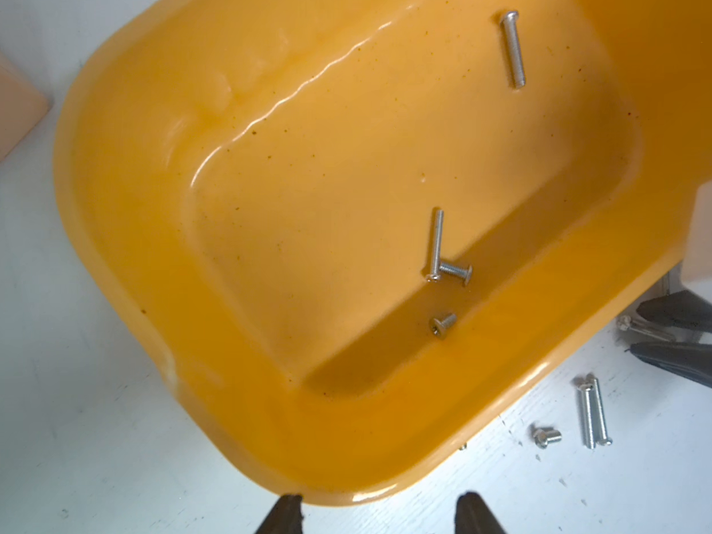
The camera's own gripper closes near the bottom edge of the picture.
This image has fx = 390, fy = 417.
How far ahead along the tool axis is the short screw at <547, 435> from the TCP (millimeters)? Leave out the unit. 84
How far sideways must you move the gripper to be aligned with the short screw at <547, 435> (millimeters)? right 84
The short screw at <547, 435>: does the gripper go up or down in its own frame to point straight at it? down
